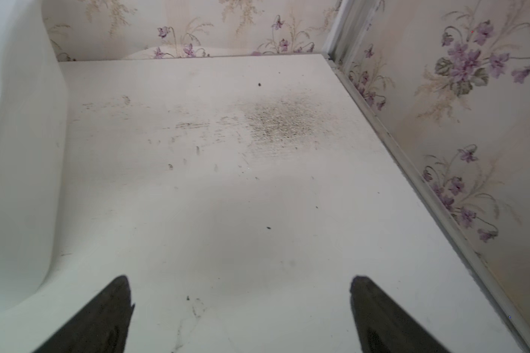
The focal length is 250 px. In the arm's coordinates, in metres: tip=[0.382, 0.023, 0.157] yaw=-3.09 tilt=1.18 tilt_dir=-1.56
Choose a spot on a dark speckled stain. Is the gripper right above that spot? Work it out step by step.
Dark speckled stain: at (284, 121)
Going straight down, the gripper lands at: (219, 340)
Offset right in the image ≈ 0.083 m
Offset up in the image ≈ 0.246 m
Image right, in the arm's axes = (cos(yaw), sin(yaw)) = (cos(-3.09), sin(-3.09)) = (-0.999, -0.052)
Image up, in the arm's axes = (-sin(yaw), cos(yaw)) = (0.052, -0.999)
Move = offset right × image right + offset up × image up = 0.083 × (-0.999, -0.052) + 0.246 × (0.052, -0.999) = (-0.070, -0.250) m
New position = tip + move = (0.382, 0.023) + (-0.070, -0.250) = (0.312, -0.227) m
Length of the move = √((-0.070)² + (-0.250)²) = 0.260 m
Lined up (within 0.02 m)? 0.260 ≥ 0.02, so no
